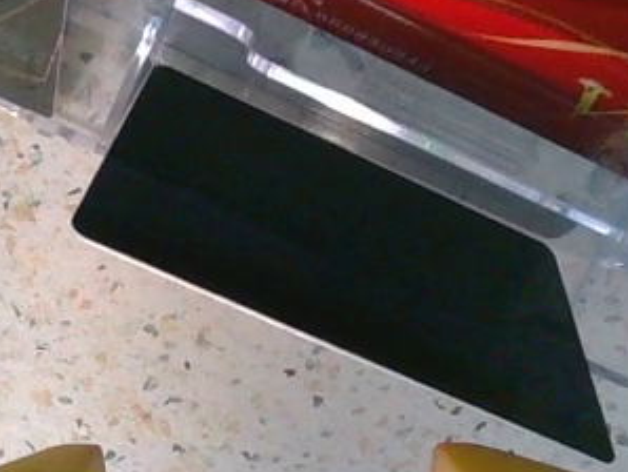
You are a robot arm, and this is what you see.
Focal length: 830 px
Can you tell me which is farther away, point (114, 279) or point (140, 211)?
point (114, 279)
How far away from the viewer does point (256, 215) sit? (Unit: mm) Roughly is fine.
125
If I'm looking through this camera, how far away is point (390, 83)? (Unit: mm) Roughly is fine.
155
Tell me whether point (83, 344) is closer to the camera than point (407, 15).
No.
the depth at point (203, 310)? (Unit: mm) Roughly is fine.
165
